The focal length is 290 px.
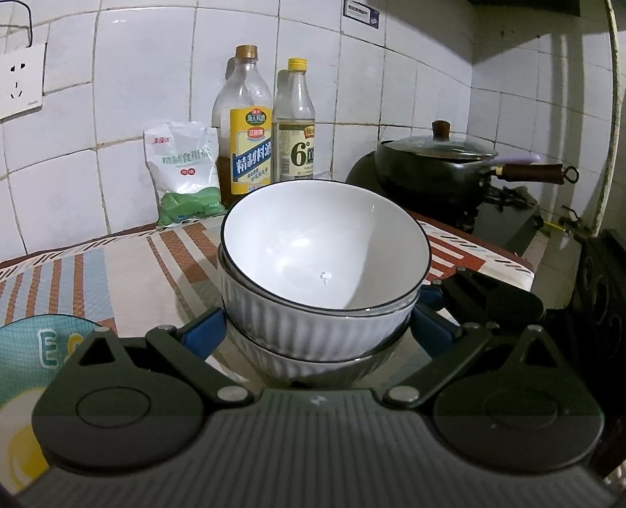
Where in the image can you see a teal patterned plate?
[24,352]

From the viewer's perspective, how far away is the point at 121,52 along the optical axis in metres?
0.268

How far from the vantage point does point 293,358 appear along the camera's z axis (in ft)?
0.416

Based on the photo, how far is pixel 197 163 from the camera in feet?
1.272

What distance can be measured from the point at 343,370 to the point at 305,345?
2.3 cm

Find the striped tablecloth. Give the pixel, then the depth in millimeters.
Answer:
(129,274), 269 millimeters

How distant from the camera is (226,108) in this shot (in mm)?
382

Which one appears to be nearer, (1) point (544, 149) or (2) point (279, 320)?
(2) point (279, 320)

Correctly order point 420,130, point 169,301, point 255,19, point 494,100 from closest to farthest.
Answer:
point 169,301 < point 255,19 < point 420,130 < point 494,100

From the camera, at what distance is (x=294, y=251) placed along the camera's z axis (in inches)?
7.96

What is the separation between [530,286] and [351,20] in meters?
0.594

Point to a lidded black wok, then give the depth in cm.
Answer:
[438, 164], 46.5 cm

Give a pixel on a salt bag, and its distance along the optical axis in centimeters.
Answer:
(184, 172), 37.8 centimeters

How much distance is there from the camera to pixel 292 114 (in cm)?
44.2

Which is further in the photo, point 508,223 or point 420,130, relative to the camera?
point 420,130

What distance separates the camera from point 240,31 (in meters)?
0.367

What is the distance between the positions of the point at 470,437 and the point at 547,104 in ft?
3.905

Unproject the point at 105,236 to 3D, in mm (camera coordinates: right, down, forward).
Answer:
(-315, -7, 354)

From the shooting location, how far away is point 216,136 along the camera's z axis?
1.324 feet

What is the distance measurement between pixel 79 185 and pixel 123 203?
7.8 centimetres

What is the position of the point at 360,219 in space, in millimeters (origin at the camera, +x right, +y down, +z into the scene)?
(31, -15, 205)
